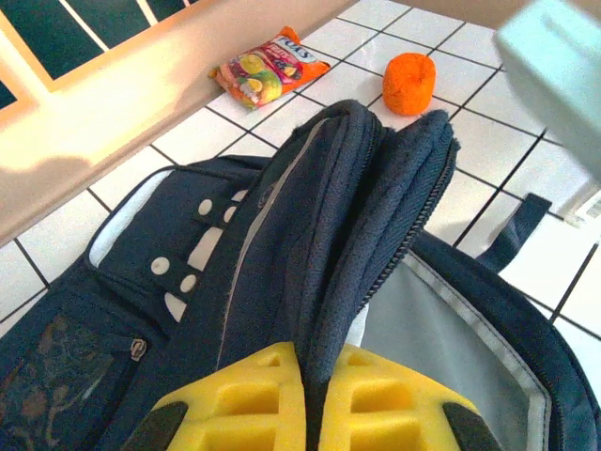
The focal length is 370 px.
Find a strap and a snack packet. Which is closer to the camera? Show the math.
Strap: pixel (508, 243), depth ≈ 35.6 cm
Snack packet: pixel (278, 66), depth ≈ 52.9 cm
Depths: 35.6 < 52.9
Closer to the camera: strap
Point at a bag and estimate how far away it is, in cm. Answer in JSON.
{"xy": [269, 251], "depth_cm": 13.8}
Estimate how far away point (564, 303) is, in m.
0.32
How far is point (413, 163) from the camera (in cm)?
8.8
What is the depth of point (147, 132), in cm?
53.3
